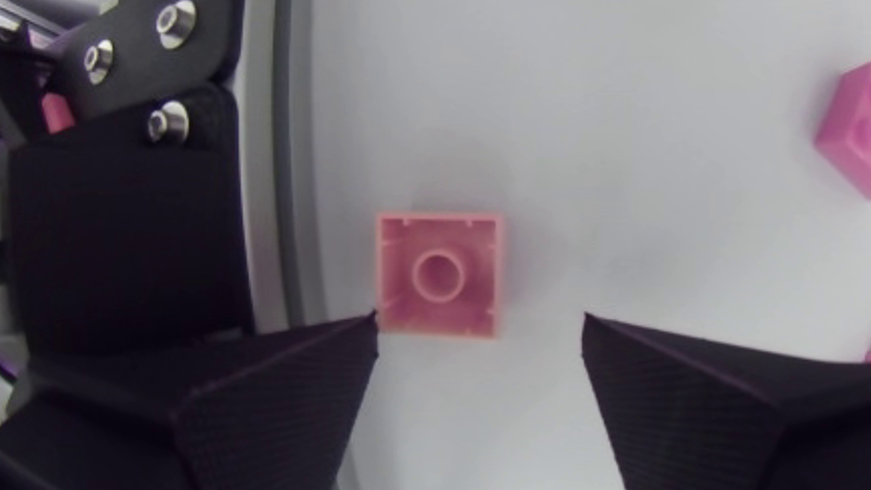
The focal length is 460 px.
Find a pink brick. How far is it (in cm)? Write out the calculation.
Position in the image: (438, 248)
Edge pixels: (378, 275), (500, 275)
Apparent size = 500 − 378 = 122 px
Real size ≈ 3.1 cm
Depth = focal length × real size ÷ apparent size = 460 × 3.1 ÷ 122 = 11.7 cm
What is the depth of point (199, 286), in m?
0.086
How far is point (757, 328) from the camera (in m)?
0.121
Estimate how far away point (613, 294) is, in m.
0.127
